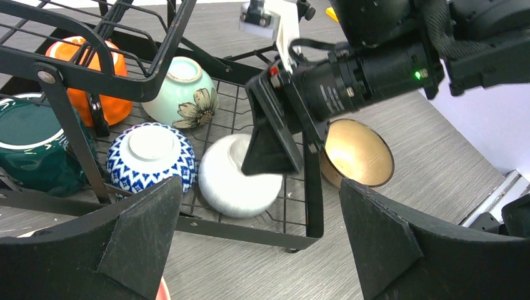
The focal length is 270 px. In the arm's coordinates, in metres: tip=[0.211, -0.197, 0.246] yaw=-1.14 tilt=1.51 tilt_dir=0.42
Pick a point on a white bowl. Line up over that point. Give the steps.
White bowl: pixel (240, 195)
Where the gripper would land: (209, 273)
Gap right in the picture ≈ 0.020 m
Gap up in the picture ≈ 0.077 m
Picture right, in the arm's axes = (cos(yaw), sin(yaw)) = (cos(-1.14), sin(-1.14)) = (0.418, -0.909)
Picture up, in the arm's axes = (-sin(yaw), cos(yaw)) = (0.909, 0.418)
Move = gap right × picture right + gap up × picture up = 0.020 × (0.418, -0.909) + 0.077 × (0.909, 0.418) = (0.078, 0.014) m
Goal = tip + move = (0.211, -0.197) + (0.078, 0.014) = (0.289, -0.183) m
Distance to move = √(0.078² + 0.014²) = 0.079 m
Lined up already (within 0.02 m)? 0.079 ≥ 0.02, so no
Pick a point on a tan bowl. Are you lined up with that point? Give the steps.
Tan bowl: pixel (355, 155)
Where the gripper would land: (209, 273)
Gap right in the picture ≈ 0.229 m
Gap up in the picture ≈ 0.201 m
Picture right, in the arm's axes = (cos(yaw), sin(yaw)) = (cos(-1.14), sin(-1.14)) = (0.418, -0.909)
Picture up, in the arm's axes = (-sin(yaw), cos(yaw)) = (0.909, 0.418)
Move = gap right × picture right + gap up × picture up = 0.229 × (0.418, -0.909) + 0.201 × (0.909, 0.418) = (0.278, -0.124) m
Goal = tip + move = (0.211, -0.197) + (0.278, -0.124) = (0.489, -0.321) m
Distance to move = √(0.278² + (-0.124)²) = 0.304 m
Lined up (within 0.02 m)? 0.304 ≥ 0.02, so no
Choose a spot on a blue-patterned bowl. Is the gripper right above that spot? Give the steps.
Blue-patterned bowl: pixel (151, 155)
Where the gripper would land: (209, 273)
Gap right in the picture ≈ -0.088 m
Gap up in the picture ≈ 0.105 m
Picture right, in the arm's axes = (cos(yaw), sin(yaw)) = (cos(-1.14), sin(-1.14)) = (0.418, -0.909)
Picture up, in the arm's axes = (-sin(yaw), cos(yaw)) = (0.909, 0.418)
Move = gap right × picture right + gap up × picture up = -0.088 × (0.418, -0.909) + 0.105 × (0.909, 0.418) = (0.059, 0.124) m
Goal = tip + move = (0.211, -0.197) + (0.059, 0.124) = (0.270, -0.073) m
Distance to move = √(0.059² + 0.124²) = 0.137 m
Lined up (within 0.02 m)? 0.137 ≥ 0.02, so no
